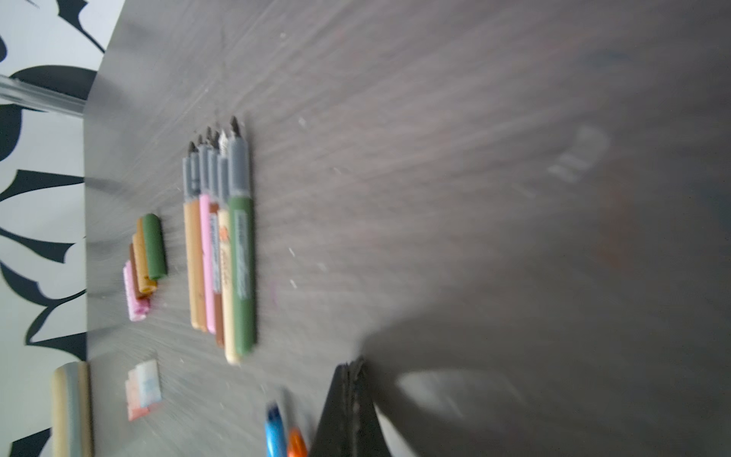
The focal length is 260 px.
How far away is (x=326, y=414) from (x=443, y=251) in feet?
0.18

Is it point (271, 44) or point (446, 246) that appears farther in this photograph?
point (271, 44)

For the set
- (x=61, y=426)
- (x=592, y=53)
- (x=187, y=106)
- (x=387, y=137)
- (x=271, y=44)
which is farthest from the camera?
(x=61, y=426)

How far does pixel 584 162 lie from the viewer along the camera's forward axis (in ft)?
0.20

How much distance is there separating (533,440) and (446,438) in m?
0.02

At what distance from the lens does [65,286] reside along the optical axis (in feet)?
1.83

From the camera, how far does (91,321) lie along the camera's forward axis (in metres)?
0.49

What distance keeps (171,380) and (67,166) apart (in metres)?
0.65

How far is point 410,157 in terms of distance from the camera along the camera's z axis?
0.09 m

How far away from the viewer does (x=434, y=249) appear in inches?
3.22

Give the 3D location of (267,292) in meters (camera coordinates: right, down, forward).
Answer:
(-0.044, 0.031, 0.136)

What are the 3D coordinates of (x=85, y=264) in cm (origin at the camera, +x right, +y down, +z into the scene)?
(-60.5, 7.1, 58.4)

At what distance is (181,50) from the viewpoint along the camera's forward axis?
216 millimetres

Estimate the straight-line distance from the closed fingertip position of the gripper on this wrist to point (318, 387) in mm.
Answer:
26

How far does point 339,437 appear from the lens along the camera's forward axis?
0.06 meters

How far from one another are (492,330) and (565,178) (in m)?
0.04

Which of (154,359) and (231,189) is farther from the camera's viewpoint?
(154,359)

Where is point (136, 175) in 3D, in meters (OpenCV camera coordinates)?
(-0.247, -0.061, 0.297)

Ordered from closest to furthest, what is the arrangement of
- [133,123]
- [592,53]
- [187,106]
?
[592,53], [187,106], [133,123]

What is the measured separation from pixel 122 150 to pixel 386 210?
420 millimetres

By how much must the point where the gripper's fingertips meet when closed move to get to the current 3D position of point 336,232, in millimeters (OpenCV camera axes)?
(-5, -50, 13)

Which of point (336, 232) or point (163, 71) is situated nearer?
point (336, 232)

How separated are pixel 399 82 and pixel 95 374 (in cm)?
66.7

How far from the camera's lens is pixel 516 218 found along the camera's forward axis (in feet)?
0.22

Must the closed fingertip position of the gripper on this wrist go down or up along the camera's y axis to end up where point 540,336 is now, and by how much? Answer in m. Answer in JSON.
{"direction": "up", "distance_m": 0.025}

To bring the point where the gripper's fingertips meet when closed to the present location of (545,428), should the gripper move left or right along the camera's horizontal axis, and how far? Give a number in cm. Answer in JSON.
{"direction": "right", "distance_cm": 5.0}

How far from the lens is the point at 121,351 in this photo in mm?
336
